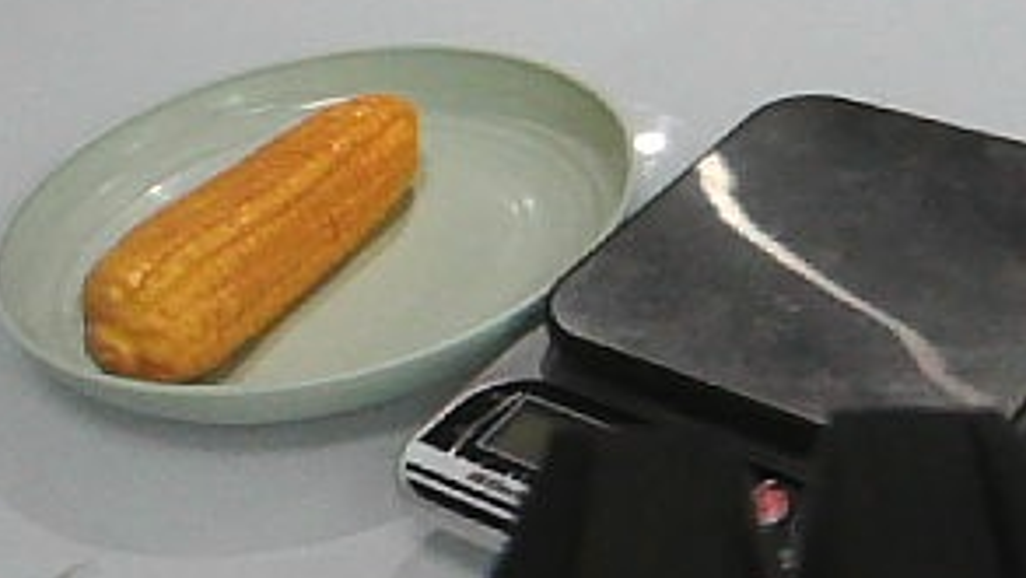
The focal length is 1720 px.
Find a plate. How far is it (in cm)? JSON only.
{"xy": [527, 152], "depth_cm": 59.2}
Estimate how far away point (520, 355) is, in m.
0.467
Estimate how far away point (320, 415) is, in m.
0.465
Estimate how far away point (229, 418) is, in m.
0.463
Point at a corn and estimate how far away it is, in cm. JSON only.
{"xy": [176, 299], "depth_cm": 48.1}
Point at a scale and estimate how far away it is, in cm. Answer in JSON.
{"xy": [856, 253], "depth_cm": 47.5}
